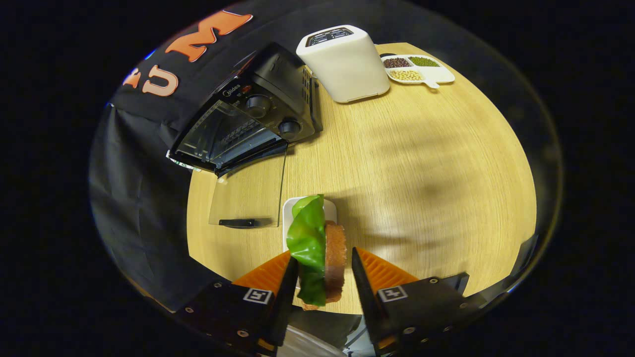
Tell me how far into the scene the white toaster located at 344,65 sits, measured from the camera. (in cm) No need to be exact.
approximately 18cm
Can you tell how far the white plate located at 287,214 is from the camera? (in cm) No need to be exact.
approximately 23cm
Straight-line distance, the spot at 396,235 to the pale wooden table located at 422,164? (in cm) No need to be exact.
approximately 13cm
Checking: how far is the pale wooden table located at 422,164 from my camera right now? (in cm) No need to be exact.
approximately 21cm
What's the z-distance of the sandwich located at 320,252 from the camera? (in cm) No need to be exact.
approximately 11cm
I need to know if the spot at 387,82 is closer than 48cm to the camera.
yes
